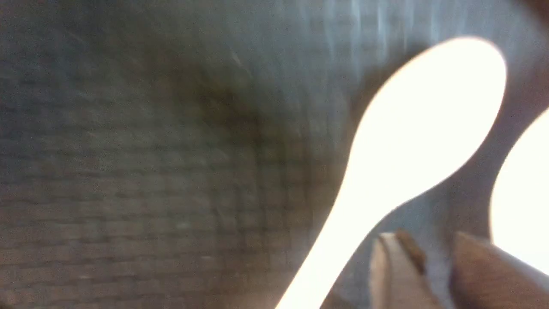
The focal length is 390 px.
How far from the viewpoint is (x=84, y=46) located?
0.162 metres

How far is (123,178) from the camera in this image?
17.4 cm

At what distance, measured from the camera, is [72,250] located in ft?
0.602

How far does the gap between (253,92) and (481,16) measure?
95mm

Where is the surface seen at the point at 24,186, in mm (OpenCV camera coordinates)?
(-117, 11, 177)

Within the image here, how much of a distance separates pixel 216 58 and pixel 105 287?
0.121 metres

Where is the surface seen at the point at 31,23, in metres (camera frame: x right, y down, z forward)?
(-0.103, -0.057, 0.160)

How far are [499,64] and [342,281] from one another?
0.114 m

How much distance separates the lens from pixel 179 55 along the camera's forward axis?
16.1 centimetres

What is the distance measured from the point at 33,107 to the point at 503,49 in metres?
0.196

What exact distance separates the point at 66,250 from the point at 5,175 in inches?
1.72

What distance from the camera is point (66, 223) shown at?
0.592 feet

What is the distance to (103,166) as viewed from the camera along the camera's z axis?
0.173 metres

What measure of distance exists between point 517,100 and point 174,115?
0.141 metres

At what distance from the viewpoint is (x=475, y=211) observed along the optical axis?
17.0 centimetres

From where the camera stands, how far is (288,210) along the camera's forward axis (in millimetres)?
174

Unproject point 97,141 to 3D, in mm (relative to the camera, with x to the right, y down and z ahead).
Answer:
(-81, -9, 170)

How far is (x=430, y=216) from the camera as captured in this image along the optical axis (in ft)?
0.562
